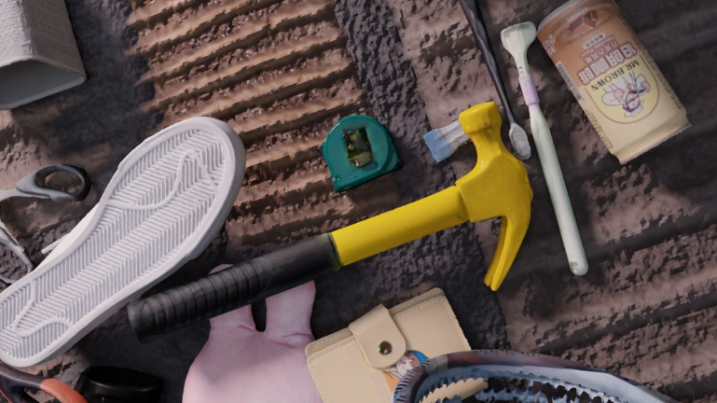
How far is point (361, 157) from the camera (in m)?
0.641
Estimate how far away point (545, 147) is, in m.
0.619
